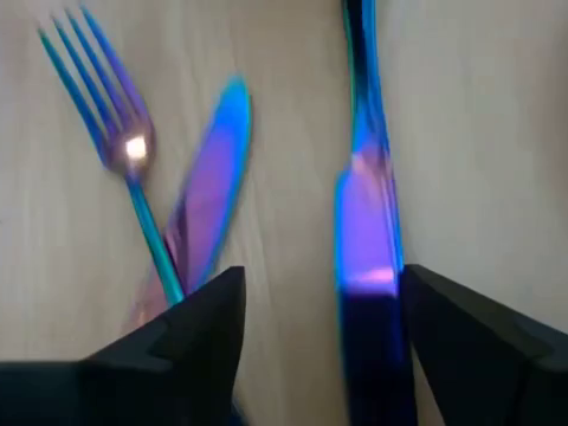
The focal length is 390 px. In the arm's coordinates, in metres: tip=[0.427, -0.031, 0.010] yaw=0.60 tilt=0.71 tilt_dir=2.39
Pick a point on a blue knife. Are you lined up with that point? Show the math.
Blue knife: at (367, 213)
Spot straight below the gripper: (330, 287)
Error right in the picture ~ 0.013 m
Error up in the picture ~ 0.023 m
Picture right, in the arm's axes = (cos(yaw), sin(yaw)) = (cos(0.60), sin(0.60)) = (0.825, 0.565)
Picture up, in the arm's axes = (-sin(yaw), cos(yaw)) = (-0.565, 0.825)
Move = error right * picture right + error up * picture up = 0.013 * (0.825, 0.565) + 0.023 * (-0.565, 0.825) = (-0.002, 0.026) m
Target = tip + move = (0.427, -0.031) + (-0.002, 0.026) = (0.425, -0.005) m
Length of the move = sqrt((-0.002)**2 + 0.026**2) = 0.026 m
Lined up (within 0.02 m)? 0.026 >= 0.02, so no
